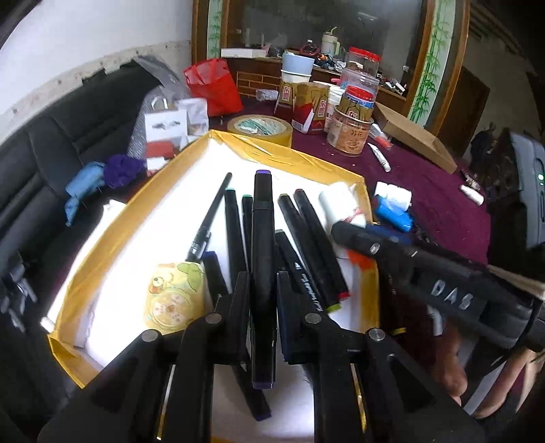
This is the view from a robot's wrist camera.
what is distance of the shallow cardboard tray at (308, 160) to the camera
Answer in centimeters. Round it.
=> 27 centimeters or so.
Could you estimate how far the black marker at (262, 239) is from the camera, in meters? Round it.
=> About 0.13 meters from the camera.
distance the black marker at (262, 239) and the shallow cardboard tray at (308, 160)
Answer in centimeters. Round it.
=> 18 centimeters
